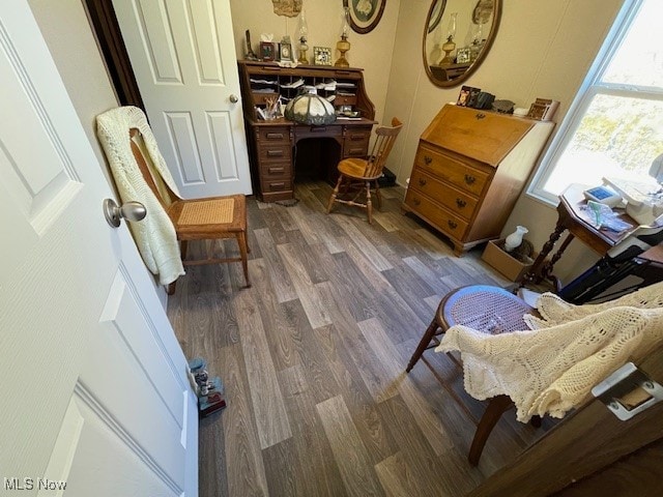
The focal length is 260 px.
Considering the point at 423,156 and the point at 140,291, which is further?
the point at 423,156

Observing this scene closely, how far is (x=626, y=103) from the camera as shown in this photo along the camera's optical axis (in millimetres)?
1578

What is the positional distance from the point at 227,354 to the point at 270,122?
2.01m

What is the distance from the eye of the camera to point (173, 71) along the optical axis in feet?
6.68

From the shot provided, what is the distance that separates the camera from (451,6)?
2.31 m

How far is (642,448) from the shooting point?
1.15ft

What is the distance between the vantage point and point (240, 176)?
264cm

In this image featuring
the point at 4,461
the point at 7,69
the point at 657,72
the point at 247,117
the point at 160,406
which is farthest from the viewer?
the point at 247,117

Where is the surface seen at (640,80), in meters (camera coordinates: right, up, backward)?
(1.77, 0.97, -1.51)

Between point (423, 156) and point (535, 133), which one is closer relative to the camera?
point (535, 133)

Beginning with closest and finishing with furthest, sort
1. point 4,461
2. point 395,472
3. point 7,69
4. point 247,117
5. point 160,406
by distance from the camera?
point 4,461, point 7,69, point 160,406, point 395,472, point 247,117

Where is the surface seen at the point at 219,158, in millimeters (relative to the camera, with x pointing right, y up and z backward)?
(-1058, 844, -2482)

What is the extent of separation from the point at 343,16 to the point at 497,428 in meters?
3.58

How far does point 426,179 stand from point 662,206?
4.49 feet

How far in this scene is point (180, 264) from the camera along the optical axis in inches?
61.1

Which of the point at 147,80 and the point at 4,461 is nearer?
the point at 4,461

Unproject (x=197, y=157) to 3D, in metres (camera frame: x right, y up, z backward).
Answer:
(-1.22, 0.83, -2.40)

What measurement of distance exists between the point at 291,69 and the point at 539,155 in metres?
2.24

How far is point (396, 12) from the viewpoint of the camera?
287cm

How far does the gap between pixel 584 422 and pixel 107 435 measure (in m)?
0.76

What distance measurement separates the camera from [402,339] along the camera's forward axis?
4.99 ft

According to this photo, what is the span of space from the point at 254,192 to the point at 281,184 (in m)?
0.38

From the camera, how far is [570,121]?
1786mm
